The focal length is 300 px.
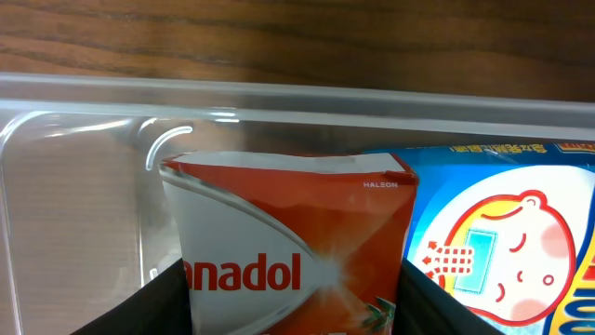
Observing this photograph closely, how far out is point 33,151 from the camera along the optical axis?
0.149m

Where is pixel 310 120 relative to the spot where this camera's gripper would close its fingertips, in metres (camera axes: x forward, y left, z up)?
(0.052, -0.008, 0.057)

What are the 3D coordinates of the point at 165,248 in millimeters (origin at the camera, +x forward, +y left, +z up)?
(159, 69, -44)

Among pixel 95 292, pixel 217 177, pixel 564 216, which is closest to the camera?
pixel 217 177

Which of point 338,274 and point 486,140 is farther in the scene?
point 486,140

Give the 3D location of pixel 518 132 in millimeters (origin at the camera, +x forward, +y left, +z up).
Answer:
(149, -111, 17)

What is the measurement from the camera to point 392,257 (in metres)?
0.077

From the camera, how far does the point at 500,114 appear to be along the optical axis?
0.484 ft

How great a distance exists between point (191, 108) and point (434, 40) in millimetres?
120

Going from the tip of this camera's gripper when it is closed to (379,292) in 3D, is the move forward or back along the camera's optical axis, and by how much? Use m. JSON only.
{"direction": "back", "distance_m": 0.017}

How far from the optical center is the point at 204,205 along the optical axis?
7.2cm

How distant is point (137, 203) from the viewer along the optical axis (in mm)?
154

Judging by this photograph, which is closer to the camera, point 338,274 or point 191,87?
point 338,274

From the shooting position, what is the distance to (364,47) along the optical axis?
0.461ft

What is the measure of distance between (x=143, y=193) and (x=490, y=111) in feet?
0.584

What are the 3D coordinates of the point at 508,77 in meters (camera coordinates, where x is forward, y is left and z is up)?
(0.144, -0.103, 0.043)

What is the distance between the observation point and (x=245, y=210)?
72 mm

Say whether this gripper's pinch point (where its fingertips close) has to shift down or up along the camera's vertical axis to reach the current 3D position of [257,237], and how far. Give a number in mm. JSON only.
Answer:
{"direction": "up", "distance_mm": 18}

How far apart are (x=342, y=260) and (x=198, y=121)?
0.103m

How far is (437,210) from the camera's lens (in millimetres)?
130

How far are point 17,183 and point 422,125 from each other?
206 millimetres

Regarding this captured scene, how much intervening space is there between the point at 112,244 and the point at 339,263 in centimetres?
13.7

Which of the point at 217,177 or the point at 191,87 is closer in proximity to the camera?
the point at 217,177

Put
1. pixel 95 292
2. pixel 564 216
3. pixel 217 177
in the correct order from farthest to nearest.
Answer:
1. pixel 95 292
2. pixel 564 216
3. pixel 217 177

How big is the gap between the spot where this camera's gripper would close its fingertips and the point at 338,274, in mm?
23

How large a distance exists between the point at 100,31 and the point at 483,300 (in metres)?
0.215

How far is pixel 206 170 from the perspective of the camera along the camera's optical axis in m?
0.072
